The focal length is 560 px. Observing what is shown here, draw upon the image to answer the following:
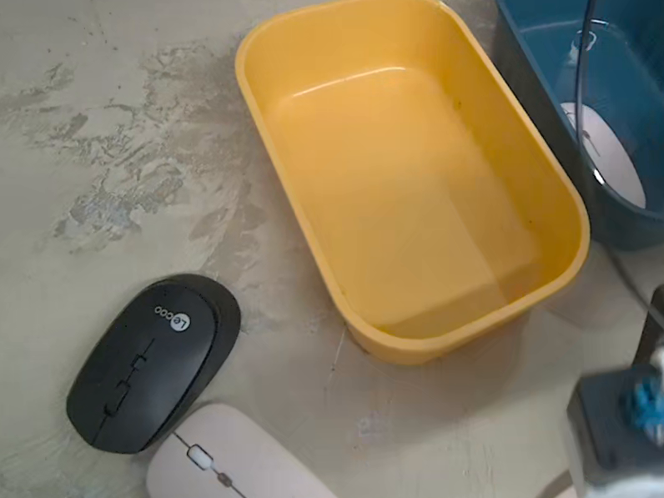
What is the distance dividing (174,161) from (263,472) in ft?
0.688

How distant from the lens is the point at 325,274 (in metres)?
0.306

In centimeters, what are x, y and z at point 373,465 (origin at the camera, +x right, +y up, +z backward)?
(2.6, -11.4, -32.3)

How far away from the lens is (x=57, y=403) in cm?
35.3

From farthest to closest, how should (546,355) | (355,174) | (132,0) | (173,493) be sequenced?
1. (132,0)
2. (355,174)
3. (546,355)
4. (173,493)

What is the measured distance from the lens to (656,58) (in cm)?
44.2

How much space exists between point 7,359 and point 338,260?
0.183 m

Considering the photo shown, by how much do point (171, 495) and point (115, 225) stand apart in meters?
0.166

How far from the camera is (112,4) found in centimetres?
49.4

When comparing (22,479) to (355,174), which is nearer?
(22,479)

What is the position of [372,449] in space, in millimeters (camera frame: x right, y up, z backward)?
(26, -107, -328)

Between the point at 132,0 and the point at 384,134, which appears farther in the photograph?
the point at 132,0

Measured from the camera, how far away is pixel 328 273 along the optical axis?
0.307m

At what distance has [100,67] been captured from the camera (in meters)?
0.464

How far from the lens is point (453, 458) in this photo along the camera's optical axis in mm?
320

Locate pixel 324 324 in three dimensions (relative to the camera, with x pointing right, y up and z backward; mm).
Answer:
(-1, -43, -363)

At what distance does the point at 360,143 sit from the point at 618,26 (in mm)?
269

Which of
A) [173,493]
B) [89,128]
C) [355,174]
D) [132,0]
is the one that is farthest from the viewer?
[132,0]

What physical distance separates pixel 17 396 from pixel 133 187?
13.2 cm

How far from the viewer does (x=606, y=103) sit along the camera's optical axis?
0.431 metres

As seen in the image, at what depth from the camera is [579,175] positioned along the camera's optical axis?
1.190 feet

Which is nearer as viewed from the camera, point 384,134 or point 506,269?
point 506,269

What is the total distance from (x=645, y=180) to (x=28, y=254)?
41.9 centimetres
